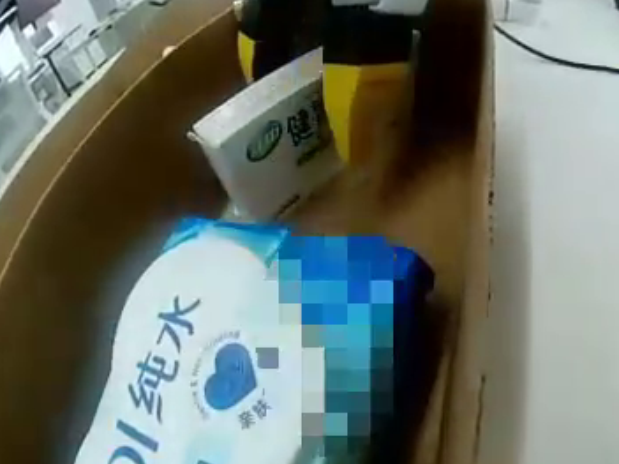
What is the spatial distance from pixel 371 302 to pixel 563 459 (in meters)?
0.092

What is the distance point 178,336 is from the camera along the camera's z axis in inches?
3.56

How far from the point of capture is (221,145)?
139 millimetres

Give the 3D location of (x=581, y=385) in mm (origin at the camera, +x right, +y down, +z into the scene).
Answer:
(98, 55, 101)

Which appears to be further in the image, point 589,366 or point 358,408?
point 589,366

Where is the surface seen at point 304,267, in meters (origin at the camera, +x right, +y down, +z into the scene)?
(-0.001, 0.010, 0.102)

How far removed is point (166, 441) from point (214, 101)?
0.179m

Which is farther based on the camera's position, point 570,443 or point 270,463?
point 570,443

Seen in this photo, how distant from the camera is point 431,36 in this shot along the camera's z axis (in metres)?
0.182

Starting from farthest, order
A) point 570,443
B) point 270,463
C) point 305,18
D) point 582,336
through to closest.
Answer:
point 305,18, point 582,336, point 570,443, point 270,463

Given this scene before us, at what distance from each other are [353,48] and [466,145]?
0.099m

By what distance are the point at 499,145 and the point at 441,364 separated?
0.136 metres

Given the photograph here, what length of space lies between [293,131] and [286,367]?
4.26 inches

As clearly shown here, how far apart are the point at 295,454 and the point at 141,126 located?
0.158m

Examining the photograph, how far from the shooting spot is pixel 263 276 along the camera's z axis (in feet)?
0.314

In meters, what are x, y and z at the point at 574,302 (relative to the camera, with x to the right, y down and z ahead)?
(0.107, 0.026, 0.122)

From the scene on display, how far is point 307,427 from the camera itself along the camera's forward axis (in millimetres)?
68

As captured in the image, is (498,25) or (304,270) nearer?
(304,270)

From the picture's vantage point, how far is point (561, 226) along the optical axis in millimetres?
146

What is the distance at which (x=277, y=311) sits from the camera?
87mm

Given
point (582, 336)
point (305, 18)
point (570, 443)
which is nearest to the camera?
point (570, 443)

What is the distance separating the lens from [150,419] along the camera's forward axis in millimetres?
79

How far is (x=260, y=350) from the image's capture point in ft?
0.268
